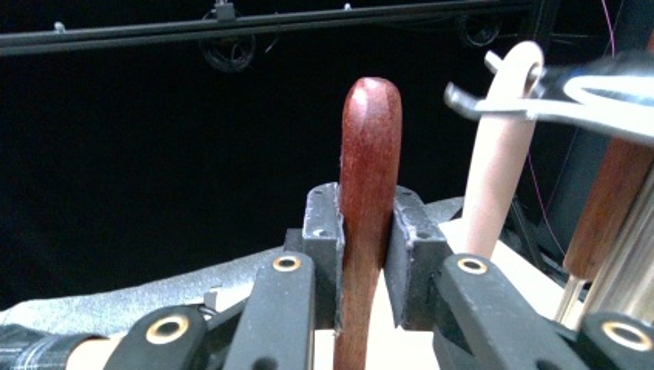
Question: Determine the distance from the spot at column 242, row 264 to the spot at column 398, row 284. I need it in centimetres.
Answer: I get 122.2 centimetres.

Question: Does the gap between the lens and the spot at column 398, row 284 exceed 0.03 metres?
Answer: yes

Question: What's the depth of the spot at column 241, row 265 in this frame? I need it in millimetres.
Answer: Around 1219 millimetres.

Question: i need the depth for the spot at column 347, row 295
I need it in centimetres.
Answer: Estimated at 9.4 centimetres.

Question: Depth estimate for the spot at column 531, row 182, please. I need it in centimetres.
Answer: It's about 138.2 centimetres away.

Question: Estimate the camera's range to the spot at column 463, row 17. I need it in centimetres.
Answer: I'd estimate 107.4 centimetres.

